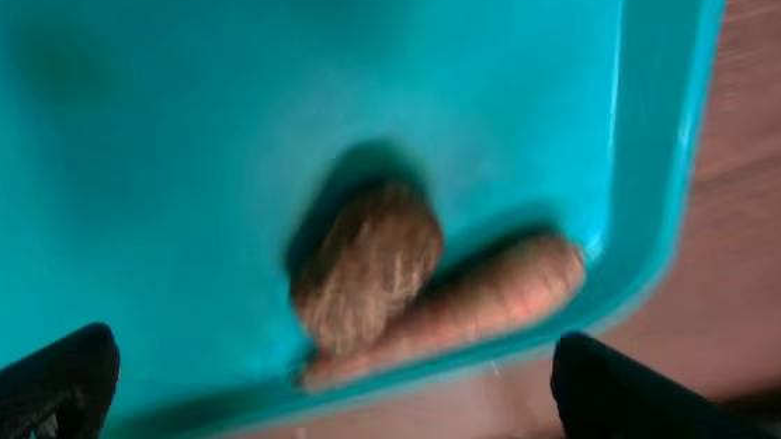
Q1. How far in front of the end effector tip, along its axis, is the biscuit seen at (368, 262) (cm)?
A1. 4.0

Q2. State the lateral offset of the biscuit seen at (368, 262) with respect to the gripper tips. Answer in cm.
A2. right 1.0

